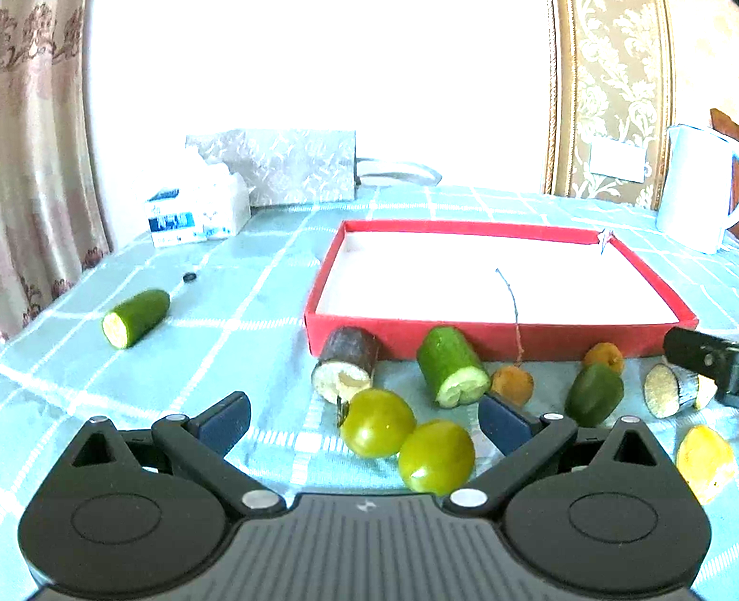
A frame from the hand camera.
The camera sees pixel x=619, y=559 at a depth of 34mm.
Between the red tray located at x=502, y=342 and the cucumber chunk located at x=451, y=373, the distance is 53mm.
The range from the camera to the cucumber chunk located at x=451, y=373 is 179mm.
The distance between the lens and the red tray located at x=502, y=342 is 211mm.
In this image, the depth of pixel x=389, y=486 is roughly 149mm.
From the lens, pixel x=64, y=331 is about 257mm away.
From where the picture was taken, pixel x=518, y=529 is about 47mm away.
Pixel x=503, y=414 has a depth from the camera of 112mm.
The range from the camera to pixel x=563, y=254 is 363mm.
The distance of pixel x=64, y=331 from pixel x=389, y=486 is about 339mm.
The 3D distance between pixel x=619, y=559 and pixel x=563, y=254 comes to 388mm.
